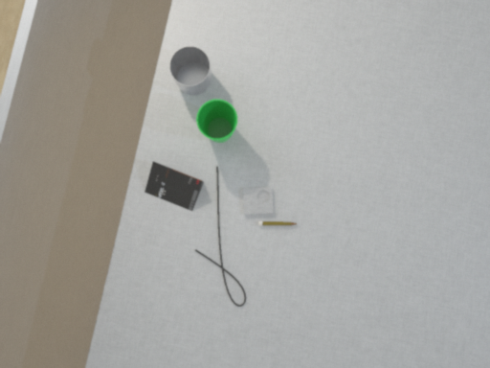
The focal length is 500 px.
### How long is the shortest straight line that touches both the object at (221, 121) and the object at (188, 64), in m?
0.046 metres

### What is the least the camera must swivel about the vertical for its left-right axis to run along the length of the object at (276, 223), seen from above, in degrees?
1 deg

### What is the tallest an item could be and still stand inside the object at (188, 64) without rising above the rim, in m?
0.084 metres

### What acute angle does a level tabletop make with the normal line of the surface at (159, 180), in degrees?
59 deg

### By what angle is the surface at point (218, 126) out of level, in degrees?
0 deg

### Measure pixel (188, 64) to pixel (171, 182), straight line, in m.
0.261 metres

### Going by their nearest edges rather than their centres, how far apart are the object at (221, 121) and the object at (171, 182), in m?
0.084 metres

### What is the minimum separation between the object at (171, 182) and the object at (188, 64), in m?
0.161 metres

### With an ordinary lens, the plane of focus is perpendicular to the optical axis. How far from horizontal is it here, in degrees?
5 deg

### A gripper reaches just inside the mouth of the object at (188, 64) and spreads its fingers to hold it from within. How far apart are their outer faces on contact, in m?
0.080 metres

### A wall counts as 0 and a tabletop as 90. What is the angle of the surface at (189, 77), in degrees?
90 deg

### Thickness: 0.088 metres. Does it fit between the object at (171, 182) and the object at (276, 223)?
yes

